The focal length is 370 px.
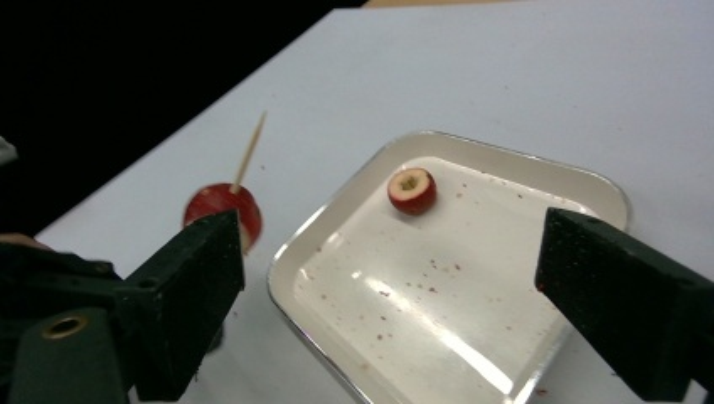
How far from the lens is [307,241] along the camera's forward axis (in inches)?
9.27

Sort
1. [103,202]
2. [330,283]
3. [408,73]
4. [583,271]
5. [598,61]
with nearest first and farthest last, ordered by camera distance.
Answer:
[583,271]
[330,283]
[598,61]
[408,73]
[103,202]

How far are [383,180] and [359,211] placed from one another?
2.8 cm

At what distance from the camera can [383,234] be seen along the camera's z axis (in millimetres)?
225

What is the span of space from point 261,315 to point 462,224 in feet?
0.43

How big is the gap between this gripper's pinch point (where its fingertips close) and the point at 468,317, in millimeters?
87

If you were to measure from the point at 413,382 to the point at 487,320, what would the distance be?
44 millimetres

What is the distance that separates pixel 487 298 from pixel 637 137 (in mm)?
131

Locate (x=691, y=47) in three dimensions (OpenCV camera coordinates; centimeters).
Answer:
(21.5, -9.9, 23.4)

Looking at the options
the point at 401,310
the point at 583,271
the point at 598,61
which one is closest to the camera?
the point at 583,271

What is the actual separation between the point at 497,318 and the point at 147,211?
0.34 metres

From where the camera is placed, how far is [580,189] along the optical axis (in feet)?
0.61

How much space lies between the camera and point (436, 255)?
20.0cm

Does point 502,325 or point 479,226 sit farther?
point 479,226

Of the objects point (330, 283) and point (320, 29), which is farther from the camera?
point (320, 29)

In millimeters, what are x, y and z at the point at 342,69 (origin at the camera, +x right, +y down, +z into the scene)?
(-16, -150, 416)

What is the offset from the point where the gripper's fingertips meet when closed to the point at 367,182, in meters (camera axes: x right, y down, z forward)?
(-0.001, -0.020, 0.140)

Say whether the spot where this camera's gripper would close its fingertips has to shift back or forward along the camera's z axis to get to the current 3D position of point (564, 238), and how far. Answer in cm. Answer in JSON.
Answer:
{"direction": "back", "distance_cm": 2.6}

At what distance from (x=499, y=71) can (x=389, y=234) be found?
0.577 ft

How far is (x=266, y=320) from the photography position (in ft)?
0.72

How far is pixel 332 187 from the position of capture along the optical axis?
11.01 inches

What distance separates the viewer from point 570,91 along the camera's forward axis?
250 mm

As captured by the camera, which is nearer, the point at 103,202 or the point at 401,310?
the point at 401,310

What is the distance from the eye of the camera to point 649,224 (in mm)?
171

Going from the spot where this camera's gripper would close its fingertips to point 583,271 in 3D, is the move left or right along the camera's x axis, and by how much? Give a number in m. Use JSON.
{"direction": "right", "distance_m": 0.041}

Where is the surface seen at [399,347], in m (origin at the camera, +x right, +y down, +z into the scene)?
(0.021, 0.070, 0.174)

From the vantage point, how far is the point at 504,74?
0.29m
